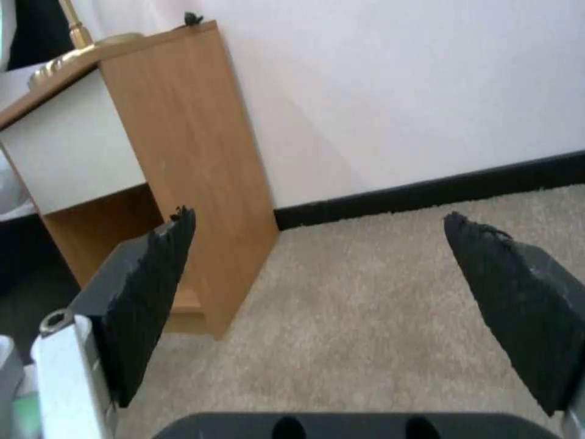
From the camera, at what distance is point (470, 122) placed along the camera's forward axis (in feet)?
1.906

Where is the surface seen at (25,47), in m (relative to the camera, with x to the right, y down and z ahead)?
(-0.732, -0.356, 0.809)

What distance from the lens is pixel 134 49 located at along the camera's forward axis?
0.490 m

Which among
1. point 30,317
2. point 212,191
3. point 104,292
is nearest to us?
point 104,292

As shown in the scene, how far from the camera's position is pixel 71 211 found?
718mm

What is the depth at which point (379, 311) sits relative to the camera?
0.505 meters

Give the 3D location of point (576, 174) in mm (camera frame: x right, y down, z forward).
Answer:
(528, -64, 549)

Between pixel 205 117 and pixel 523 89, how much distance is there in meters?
0.607

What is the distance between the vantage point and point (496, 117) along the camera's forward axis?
0.561 meters

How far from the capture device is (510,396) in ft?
1.120

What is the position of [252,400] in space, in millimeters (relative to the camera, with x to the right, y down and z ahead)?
(-64, 214, 465)

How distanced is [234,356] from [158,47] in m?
0.448

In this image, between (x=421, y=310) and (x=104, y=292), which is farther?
(x=421, y=310)

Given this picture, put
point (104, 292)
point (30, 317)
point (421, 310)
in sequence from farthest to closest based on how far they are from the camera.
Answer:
point (30, 317) → point (421, 310) → point (104, 292)

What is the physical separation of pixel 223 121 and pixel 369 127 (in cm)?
32.8

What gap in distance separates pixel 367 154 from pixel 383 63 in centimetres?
15.4

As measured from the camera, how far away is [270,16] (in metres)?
0.633

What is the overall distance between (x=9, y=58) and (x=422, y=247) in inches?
43.22

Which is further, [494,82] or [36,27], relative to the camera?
[36,27]

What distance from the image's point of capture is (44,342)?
6.4cm

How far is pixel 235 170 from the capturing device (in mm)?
696

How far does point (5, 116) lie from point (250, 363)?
1.848ft

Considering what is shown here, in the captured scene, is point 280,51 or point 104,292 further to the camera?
point 280,51
